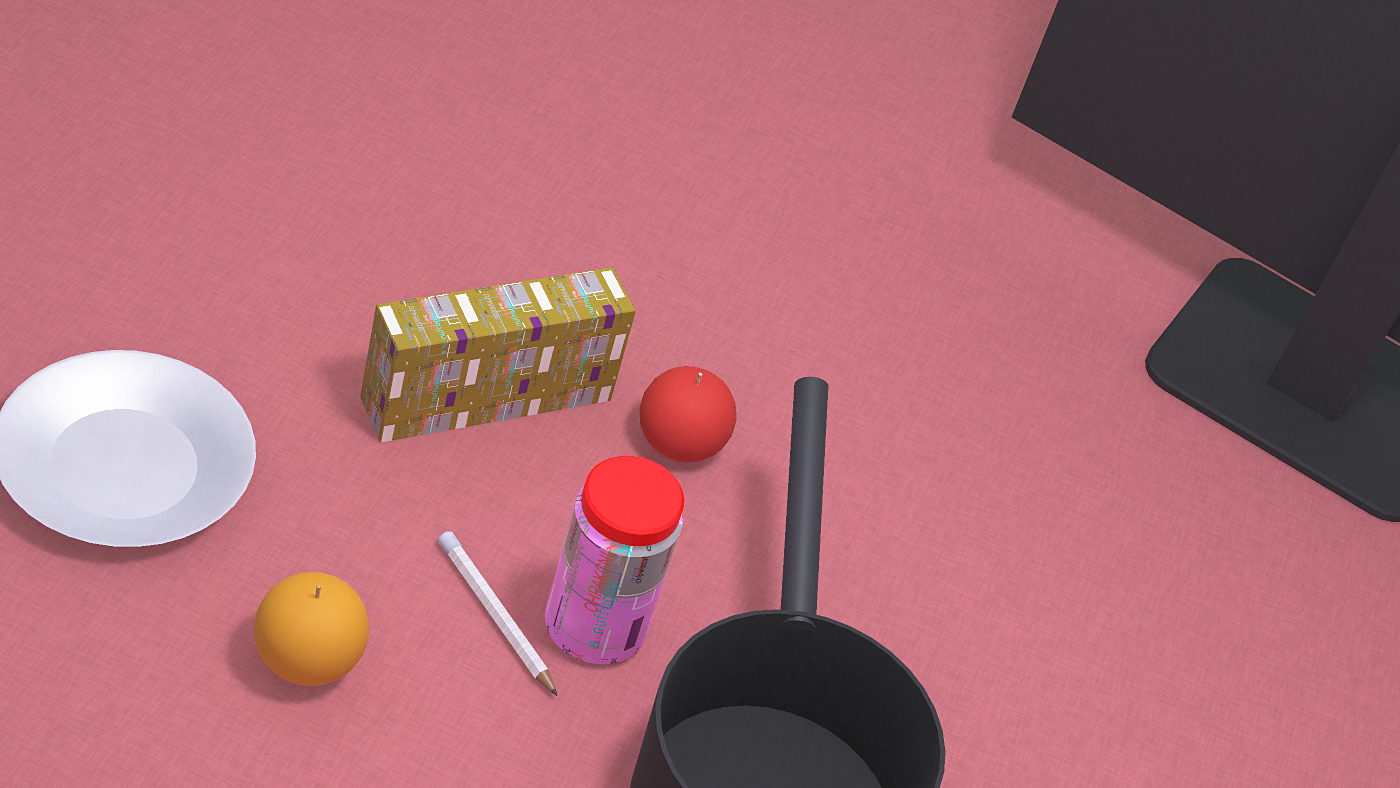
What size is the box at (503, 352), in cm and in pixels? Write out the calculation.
Actual size ≈ 17.5 cm
Opposite edges: (364, 375), (629, 333)
Apparent size = sqrt((629 - 364)^2 + (375 - 333)^2) = 268 px
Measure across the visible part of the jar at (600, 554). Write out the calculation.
Actual size ≈ 6.3 cm
Opposite edges: (564, 543), (665, 576)
Apparent size = sqrt((665 - 564)^2 + (576 - 543)^2) = 106 px
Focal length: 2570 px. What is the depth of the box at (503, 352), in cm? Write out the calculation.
Depth = focal length * actual size / apparent size = 2570 * 17.5 / 268 = 167.8 cm
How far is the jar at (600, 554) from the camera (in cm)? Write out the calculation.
Depth = focal length * actual size / apparent size = 2570 * 6.3 / 106 = 152.7 cm
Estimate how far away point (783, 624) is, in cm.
152.5
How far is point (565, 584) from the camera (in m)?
1.544
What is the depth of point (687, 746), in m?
1.551
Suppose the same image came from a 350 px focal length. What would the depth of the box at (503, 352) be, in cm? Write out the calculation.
Depth = focal length * actual size / apparent size = 350 * 17.5 / 268 = 22.9 cm
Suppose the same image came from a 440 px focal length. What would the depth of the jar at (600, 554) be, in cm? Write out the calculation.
Depth = focal length * actual size / apparent size = 440 * 6.3 / 106 = 26.2 cm
